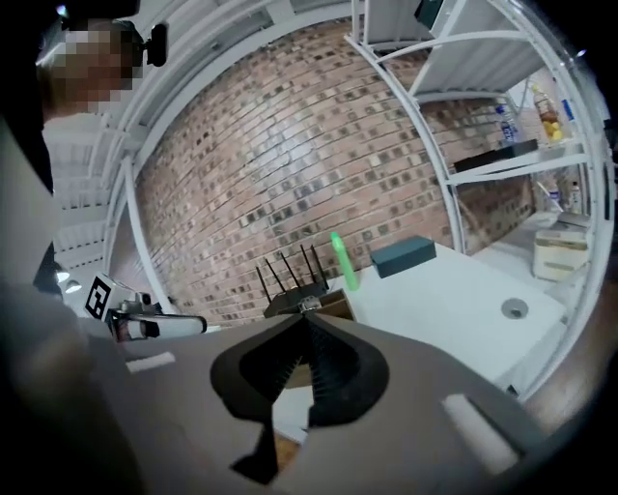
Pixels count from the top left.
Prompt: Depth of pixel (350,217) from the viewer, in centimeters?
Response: Around 63.6cm

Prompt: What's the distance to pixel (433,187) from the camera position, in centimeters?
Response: Around 51.9cm

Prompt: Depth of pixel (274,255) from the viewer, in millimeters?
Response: Around 755mm

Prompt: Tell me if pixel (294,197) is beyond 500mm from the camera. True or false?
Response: True

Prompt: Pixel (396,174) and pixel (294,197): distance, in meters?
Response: Around 0.474m

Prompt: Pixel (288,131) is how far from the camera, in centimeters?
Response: Around 61.1cm

